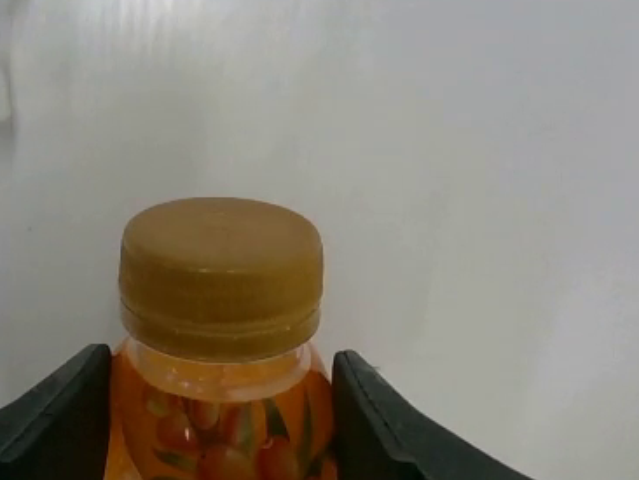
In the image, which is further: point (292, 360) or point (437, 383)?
point (437, 383)

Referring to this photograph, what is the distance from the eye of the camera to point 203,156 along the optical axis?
22.6 cm

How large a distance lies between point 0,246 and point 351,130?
124 millimetres

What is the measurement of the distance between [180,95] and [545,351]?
17.4 centimetres

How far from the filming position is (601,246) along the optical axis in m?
0.273

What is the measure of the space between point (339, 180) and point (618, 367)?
14.6 centimetres

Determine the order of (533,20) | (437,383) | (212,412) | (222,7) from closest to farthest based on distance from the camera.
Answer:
1. (212,412)
2. (222,7)
3. (533,20)
4. (437,383)

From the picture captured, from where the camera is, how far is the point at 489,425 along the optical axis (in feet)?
0.935

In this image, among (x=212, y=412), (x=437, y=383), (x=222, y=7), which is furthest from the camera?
(x=437, y=383)

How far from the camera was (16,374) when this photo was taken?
0.757ft

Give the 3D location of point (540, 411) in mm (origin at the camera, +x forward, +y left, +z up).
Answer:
(289, -91, -71)

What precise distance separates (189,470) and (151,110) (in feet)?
0.438

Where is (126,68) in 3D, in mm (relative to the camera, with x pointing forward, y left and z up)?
(212, 61, 54)

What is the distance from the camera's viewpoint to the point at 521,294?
27.1cm

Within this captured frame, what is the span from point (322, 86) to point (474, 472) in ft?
0.551

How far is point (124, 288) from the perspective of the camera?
123mm

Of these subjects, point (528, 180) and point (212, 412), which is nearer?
point (212, 412)

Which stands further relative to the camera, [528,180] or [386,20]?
[528,180]

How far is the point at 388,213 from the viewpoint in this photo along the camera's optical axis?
24.8 cm

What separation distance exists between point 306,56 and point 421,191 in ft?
0.205

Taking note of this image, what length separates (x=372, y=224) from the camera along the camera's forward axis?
24.8 cm

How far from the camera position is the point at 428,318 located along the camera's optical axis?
26.4 centimetres

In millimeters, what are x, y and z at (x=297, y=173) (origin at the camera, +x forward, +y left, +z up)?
(236, 8, 22)
